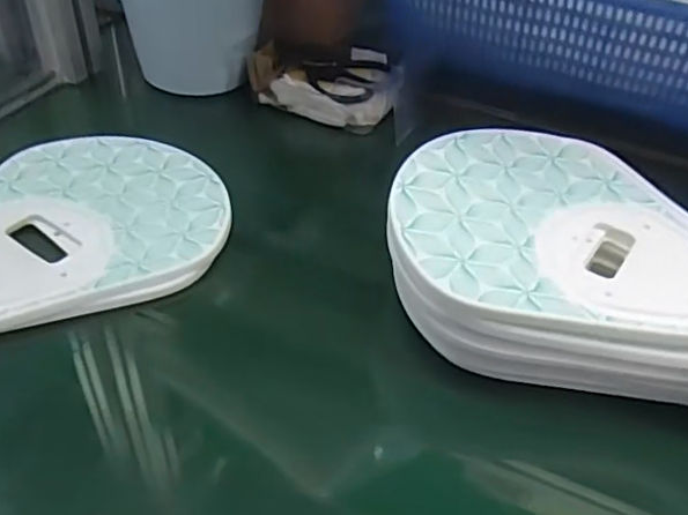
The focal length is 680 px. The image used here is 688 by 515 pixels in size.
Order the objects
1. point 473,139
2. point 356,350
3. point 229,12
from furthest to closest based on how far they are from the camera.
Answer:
point 356,350 → point 229,12 → point 473,139

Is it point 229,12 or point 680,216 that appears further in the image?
point 229,12

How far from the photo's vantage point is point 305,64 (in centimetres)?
61.2

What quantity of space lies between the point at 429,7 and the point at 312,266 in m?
0.405

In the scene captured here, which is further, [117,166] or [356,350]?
[356,350]

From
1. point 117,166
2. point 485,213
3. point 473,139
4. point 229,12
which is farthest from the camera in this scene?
point 229,12

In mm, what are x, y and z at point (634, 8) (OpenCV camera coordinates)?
(229, -196, 532)

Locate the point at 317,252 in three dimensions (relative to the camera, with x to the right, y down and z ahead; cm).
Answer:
(-3.6, -0.7, 91.8)

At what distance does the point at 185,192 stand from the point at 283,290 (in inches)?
17.35

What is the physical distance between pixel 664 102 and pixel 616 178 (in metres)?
0.196

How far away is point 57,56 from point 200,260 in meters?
0.283

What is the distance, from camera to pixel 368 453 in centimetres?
65.0

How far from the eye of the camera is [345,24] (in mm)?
645

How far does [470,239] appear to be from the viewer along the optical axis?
0.369 metres

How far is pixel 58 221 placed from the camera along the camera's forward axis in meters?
0.445

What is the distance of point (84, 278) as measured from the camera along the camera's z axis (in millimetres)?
407

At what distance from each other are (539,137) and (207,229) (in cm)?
22.7

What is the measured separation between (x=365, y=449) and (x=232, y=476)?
2.388 feet

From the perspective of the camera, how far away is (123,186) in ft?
1.565

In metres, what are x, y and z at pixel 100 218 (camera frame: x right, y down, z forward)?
(-0.160, -0.025, 0.449)

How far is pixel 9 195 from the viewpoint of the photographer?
458 millimetres

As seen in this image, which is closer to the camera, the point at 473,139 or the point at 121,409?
the point at 473,139

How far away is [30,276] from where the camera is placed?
404mm
